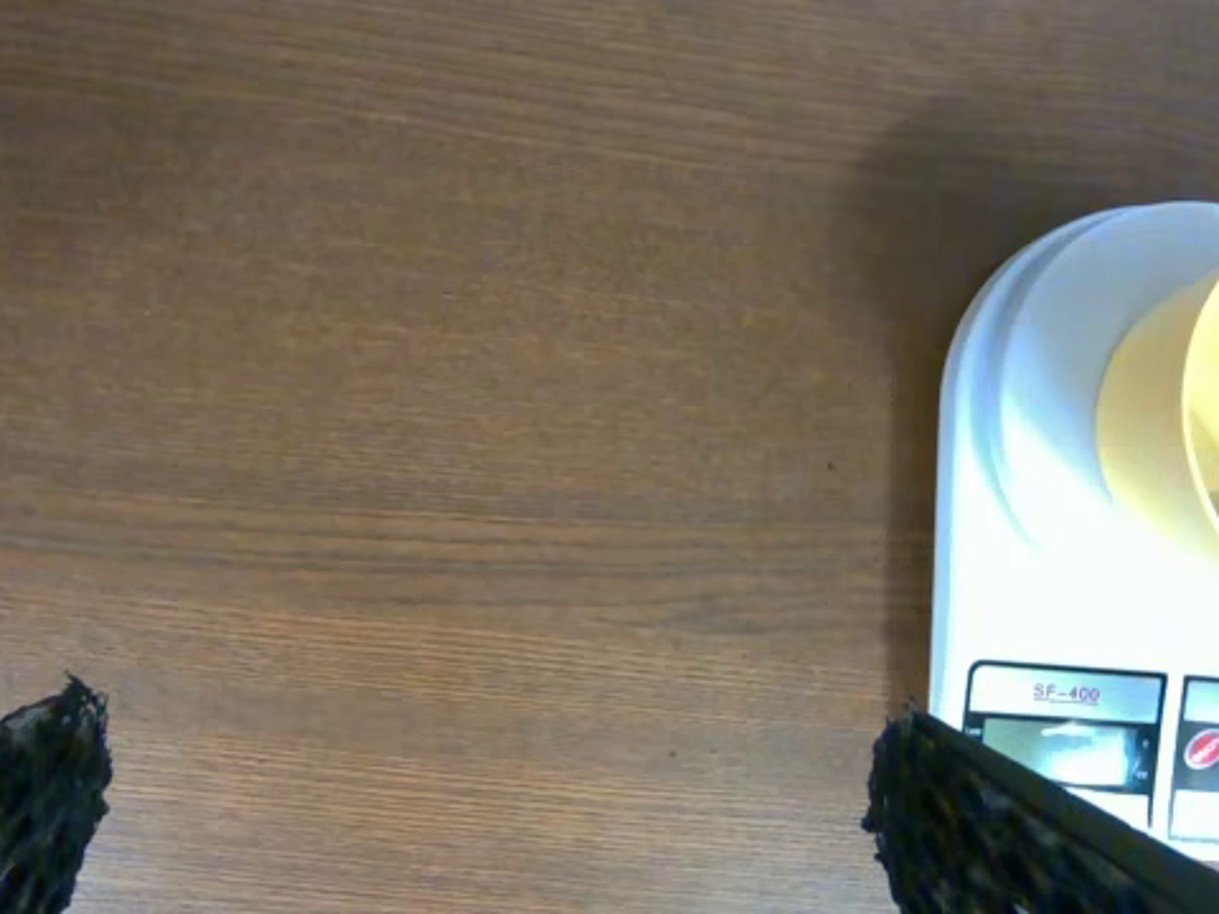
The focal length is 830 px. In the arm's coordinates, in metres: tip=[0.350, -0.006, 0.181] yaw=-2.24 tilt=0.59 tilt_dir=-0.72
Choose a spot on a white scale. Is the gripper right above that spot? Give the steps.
White scale: pixel (1121, 663)
Going straight down, the gripper lands at: (479, 627)
Gap right in the picture ≈ 0.213 m
Gap up in the picture ≈ -0.009 m
Picture right, in the arm's axes = (cos(yaw), sin(yaw)) = (cos(-2.24), sin(-2.24)) = (-0.620, -0.784)
Picture up, in the arm's axes = (-sin(yaw), cos(yaw)) = (0.784, -0.620)
Move = gap right · picture right + gap up · picture up = 0.213 · (-0.620, -0.784) + (-0.009) · (0.784, -0.620) = (-0.139, -0.161) m
Goal = tip + move = (0.350, -0.006) + (-0.139, -0.161) = (0.211, -0.167) m
Distance to move = √((-0.139)² + (-0.161)²) = 0.213 m
Lined up (within 0.02 m)? 0.213 ≥ 0.02, so no
